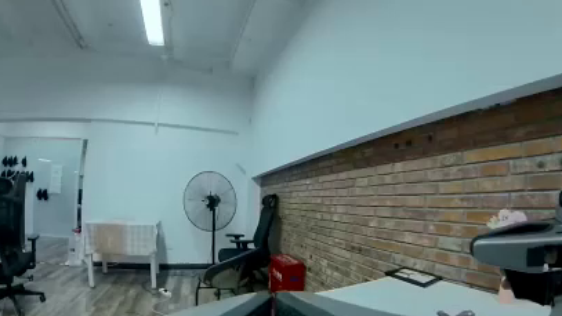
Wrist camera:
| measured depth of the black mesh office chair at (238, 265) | 1535 mm |
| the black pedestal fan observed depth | 2622 mm |
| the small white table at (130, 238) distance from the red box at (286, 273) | 1711 mm |
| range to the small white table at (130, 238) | 2015 mm |
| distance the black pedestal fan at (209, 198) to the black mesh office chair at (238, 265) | 1303 mm |
